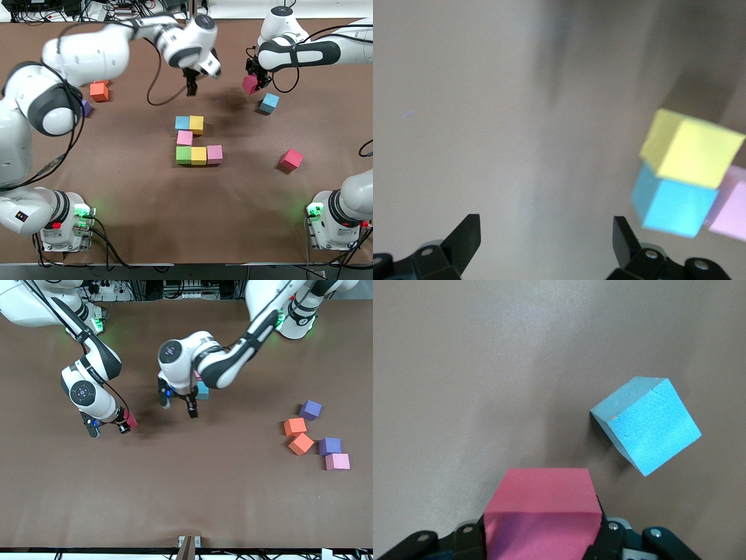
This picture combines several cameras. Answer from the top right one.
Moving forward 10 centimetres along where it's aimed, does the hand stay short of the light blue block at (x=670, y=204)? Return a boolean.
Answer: False
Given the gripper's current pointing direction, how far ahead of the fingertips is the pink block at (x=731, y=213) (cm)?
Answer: 6.5
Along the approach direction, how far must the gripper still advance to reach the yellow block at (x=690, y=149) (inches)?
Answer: 2.2
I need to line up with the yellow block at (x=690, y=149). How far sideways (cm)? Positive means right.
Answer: +13.4
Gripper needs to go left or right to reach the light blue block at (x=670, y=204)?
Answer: right
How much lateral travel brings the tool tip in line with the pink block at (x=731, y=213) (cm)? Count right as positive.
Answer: +18.6
